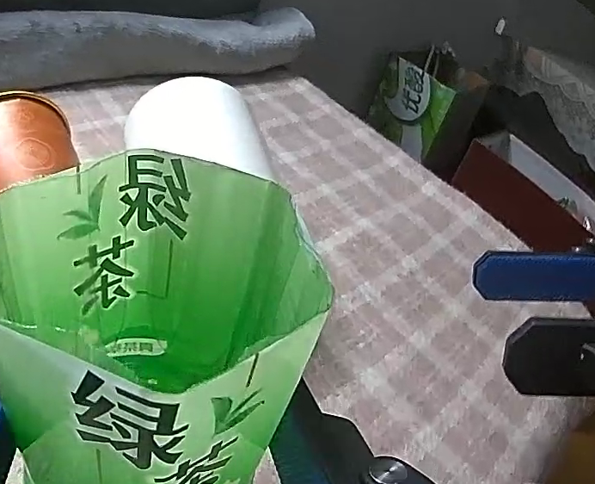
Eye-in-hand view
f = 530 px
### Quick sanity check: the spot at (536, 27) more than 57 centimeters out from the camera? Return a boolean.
true

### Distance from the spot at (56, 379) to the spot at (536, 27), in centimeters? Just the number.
121.5

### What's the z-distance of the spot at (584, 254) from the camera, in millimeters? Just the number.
190

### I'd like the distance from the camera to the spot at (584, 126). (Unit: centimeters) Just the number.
100.3

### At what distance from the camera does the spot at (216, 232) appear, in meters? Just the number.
0.114

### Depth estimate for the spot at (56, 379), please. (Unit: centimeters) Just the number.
6.5

